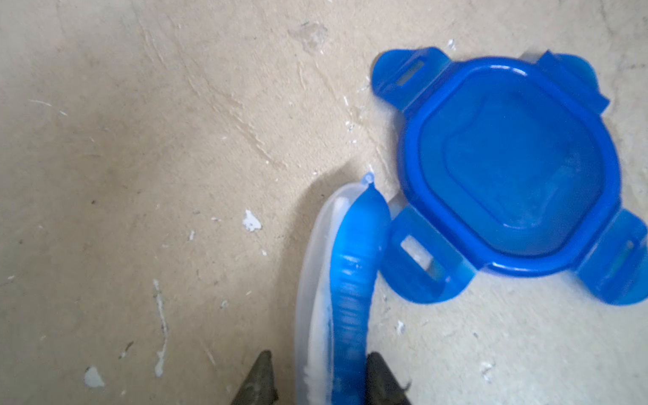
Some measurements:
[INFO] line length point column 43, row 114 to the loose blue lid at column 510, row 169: 19.2 centimeters
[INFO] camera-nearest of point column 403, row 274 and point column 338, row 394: point column 338, row 394
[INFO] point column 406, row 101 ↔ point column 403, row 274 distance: 6.6 centimeters
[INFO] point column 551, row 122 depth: 12.0 centimeters
